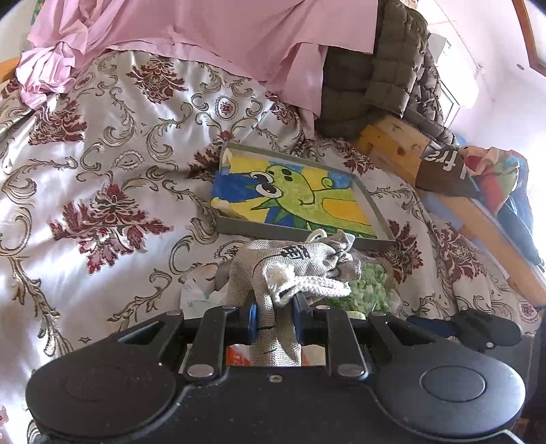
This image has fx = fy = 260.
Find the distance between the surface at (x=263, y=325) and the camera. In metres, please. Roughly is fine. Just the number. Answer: 0.12
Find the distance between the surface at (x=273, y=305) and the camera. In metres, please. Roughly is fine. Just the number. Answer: 0.12
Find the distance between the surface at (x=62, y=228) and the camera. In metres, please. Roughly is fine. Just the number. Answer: 0.22
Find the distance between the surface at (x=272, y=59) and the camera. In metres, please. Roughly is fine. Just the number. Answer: 0.81
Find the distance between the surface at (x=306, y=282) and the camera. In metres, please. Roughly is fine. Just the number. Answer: 0.14
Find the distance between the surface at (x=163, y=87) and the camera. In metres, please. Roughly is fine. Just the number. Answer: 0.49
